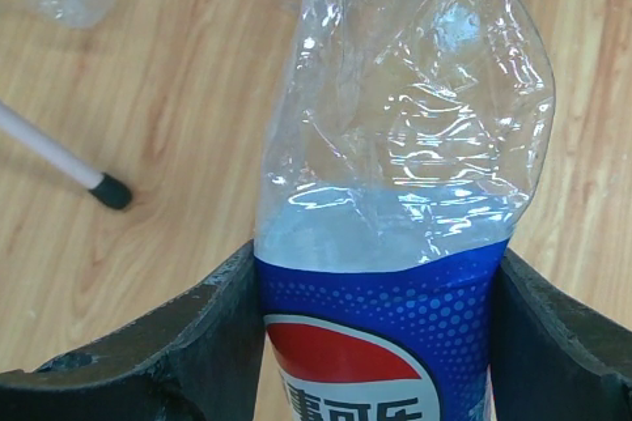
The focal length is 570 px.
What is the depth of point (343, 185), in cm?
11.1
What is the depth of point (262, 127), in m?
0.403
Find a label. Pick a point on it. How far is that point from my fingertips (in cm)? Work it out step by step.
Where the fingertips would meet: at (380, 252), depth ≈ 14.9 cm
Label: at (377, 336), depth ≈ 11.8 cm
Forward = object depth − fingertip depth = 11.8 − 14.9 = -3.1 cm
Right of the fingertips ≈ 0.0 cm
Down from the fingertips ≈ 1.4 cm
Total distance = √(forward² + right² + down²) = √((-3.1)² + 0.0² + 1.4²) = 3.4 cm
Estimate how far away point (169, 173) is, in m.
0.404
